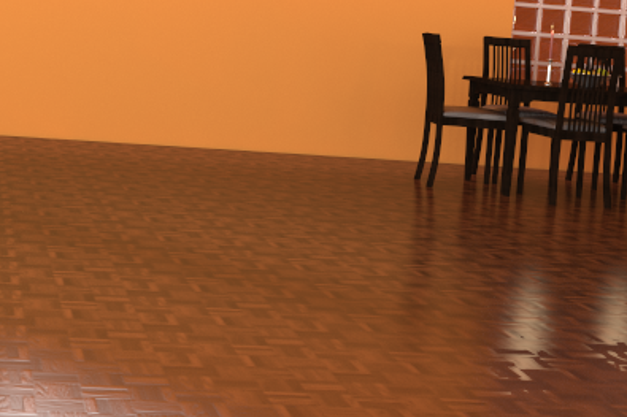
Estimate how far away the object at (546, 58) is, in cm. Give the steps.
Edge pixels: (546, 34), (545, 84)
Real size ≈ 26.7 cm
Apparent size = √((546 - 545)² + (84 - 34)²) = 50 px
Focal length ≈ 1410 px
Distance = focal length × real size / apparent size = 1410 × 26.7 / 50 = 752.9 cm
